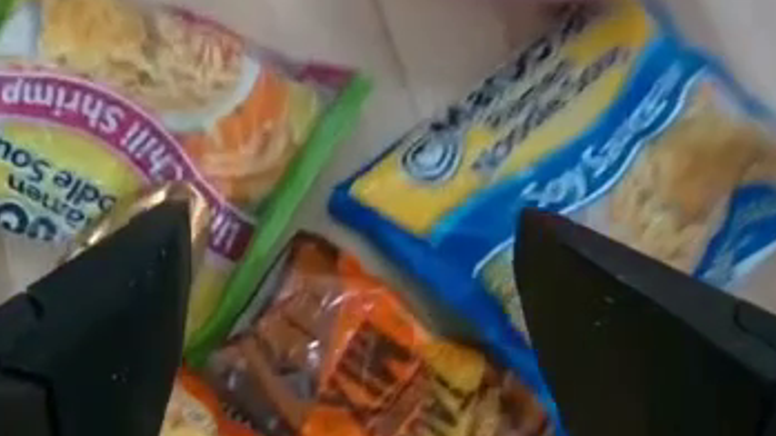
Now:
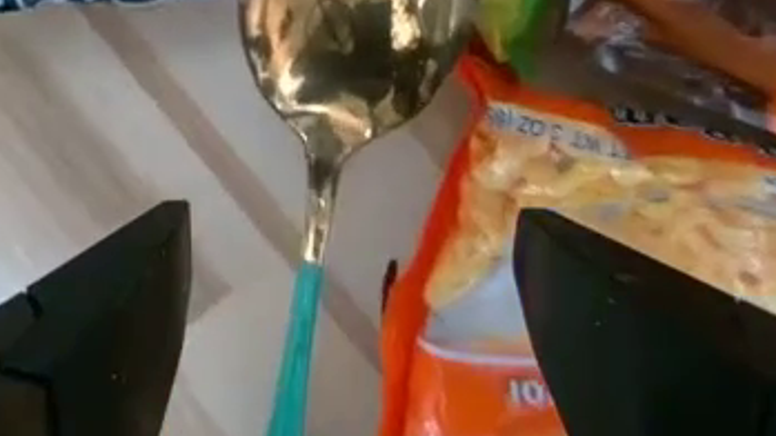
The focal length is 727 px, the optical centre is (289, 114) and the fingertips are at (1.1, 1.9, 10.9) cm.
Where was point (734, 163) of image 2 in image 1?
out of view
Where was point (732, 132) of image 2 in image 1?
out of view
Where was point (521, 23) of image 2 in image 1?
[197, 338]
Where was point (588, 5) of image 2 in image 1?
[229, 345]
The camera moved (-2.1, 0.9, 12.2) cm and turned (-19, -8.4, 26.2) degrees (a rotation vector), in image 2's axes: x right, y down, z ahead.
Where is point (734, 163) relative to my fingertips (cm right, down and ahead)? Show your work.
Same point in image 1: out of view, so can't triangulate
Estimated depth ≈ 12.7 cm
Right of the camera = (x − centre x) × depth / focal length = (734 − 289) × 12.7 / 727 = 7.8 cm
Down from the camera = (y − centre y) × depth / focal length = (163 − 114) × 12.7 / 727 = 0.9 cm
From the fingertips = (right, down, depth) − fingertips = (7.8, 0.9, 12.7) − (1.1, 1.9, 10.9) = (6.7, -1.0, 1.8) cm
Between the fingers? no
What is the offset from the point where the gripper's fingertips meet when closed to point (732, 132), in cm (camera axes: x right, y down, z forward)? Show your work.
Same point in image 1: out of view, so can't triangulate
Estimated depth ≈ 13.1 cm
Right of the camera = (x − centre x) × depth / focal length = (732 − 289) × 13.1 / 727 = 8.0 cm
Down from the camera = (y − centre y) × depth / focal length = (132 − 114) × 13.1 / 727 = 0.3 cm
From the fingertips = (right, down, depth) − fingertips = (8.0, 0.3, 13.1) − (1.1, 1.9, 10.9) = (6.9, -1.6, 2.2) cm
Between the fingers? no
